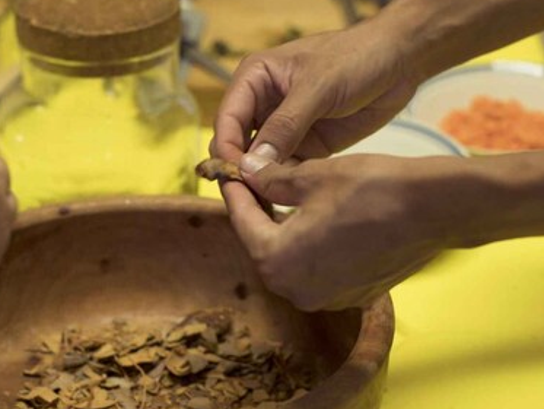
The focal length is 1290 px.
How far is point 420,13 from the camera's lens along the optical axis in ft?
3.67

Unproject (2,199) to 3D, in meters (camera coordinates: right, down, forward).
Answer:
(-0.17, 0.00, 0.81)

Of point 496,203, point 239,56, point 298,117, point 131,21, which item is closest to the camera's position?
point 496,203

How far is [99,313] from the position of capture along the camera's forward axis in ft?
3.55

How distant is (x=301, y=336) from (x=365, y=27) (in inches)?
10.6

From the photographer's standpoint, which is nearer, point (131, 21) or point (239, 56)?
point (131, 21)

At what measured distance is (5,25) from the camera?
1.71 meters

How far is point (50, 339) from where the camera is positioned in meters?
1.04

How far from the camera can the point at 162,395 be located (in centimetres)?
95

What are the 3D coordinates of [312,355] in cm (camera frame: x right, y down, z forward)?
(3, 12, 104)

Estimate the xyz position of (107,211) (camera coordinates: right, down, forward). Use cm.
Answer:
(-13, 1, 105)

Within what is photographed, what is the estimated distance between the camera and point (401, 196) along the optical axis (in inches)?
32.6

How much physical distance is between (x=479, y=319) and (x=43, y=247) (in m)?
0.40

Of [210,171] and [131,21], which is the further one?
[131,21]

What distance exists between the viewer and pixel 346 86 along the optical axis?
1061 mm

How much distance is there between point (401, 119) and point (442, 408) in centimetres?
41

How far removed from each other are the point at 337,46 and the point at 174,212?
0.19 metres

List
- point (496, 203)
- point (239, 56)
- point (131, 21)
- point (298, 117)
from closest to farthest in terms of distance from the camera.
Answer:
point (496, 203)
point (298, 117)
point (131, 21)
point (239, 56)

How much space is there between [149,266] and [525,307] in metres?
0.35

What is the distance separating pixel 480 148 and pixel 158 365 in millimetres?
551

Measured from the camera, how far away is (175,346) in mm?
1009

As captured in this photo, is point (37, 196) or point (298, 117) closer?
point (298, 117)

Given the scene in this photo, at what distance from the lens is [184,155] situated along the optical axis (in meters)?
1.30
